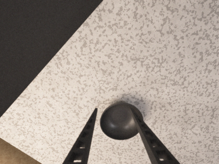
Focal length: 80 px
What's the z-distance of the spot at column 205, row 64 from the camera?
approx. 10.9 inches
What distance separates the bowl @ column 119, row 121 from the camera?
approx. 12.9 inches
How far is the spot at column 182, row 89 from where the picture was taken?
approx. 11.7 inches
Which is nearer to the camera, would you say: the spot at column 15, row 92 or the spot at column 39, row 146?
the spot at column 39, row 146
camera to the spot at column 150, row 74 distance pls
approx. 11.1 inches
The spot at column 44, row 86 is how far from the camera?
approx. 11.5 inches
is the spot at column 20, row 161 further away than 9.8 inches from cam
yes
